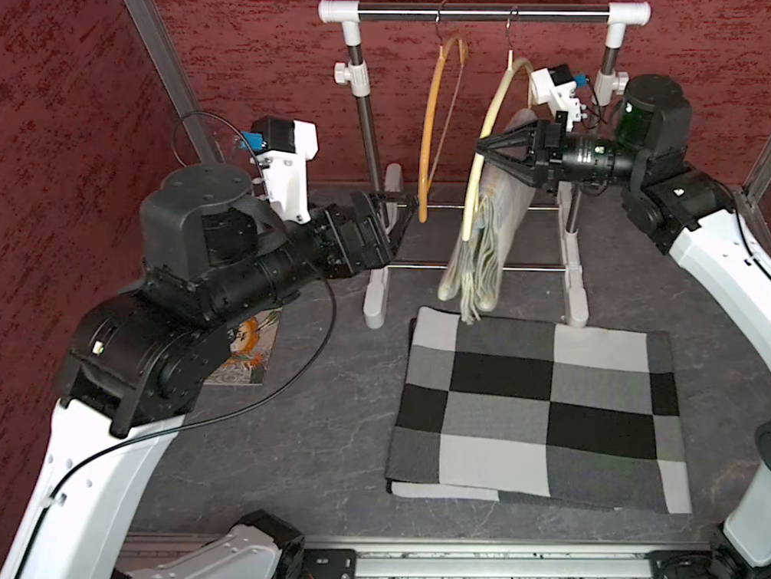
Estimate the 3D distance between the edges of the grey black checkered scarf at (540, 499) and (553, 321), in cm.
29.7
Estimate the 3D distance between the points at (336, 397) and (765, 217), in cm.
100.0
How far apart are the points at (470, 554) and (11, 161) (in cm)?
79.4
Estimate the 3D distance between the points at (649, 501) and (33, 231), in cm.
92.2
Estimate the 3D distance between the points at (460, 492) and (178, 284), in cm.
60.1
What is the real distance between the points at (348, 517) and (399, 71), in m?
0.76
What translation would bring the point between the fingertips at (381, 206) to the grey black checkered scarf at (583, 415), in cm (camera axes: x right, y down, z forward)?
27.6, 31.9, 33.8
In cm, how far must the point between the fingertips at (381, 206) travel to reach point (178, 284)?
22.3
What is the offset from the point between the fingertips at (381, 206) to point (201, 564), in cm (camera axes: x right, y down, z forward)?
-17.3, 35.0, -1.8
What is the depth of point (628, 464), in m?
0.85
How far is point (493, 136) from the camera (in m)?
0.66
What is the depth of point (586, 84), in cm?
66.1
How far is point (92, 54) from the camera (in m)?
0.83
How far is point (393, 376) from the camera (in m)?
0.96
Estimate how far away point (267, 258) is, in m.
0.44
